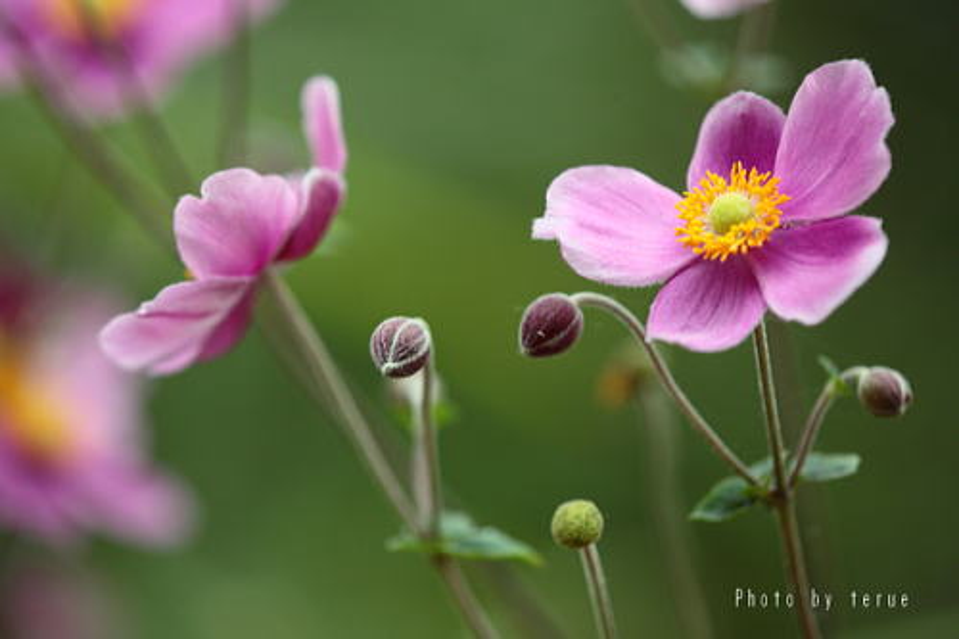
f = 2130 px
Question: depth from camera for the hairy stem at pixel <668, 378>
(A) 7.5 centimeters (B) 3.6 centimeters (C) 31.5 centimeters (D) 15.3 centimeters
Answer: (C) 31.5 centimeters

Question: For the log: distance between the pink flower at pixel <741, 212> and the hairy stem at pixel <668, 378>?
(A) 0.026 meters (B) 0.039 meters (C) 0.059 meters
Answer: (B) 0.039 meters

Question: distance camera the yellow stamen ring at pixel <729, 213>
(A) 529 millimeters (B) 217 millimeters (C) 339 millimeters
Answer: (C) 339 millimeters

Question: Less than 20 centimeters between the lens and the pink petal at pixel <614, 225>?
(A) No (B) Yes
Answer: (A) No

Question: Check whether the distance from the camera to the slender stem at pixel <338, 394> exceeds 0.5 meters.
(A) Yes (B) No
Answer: (B) No

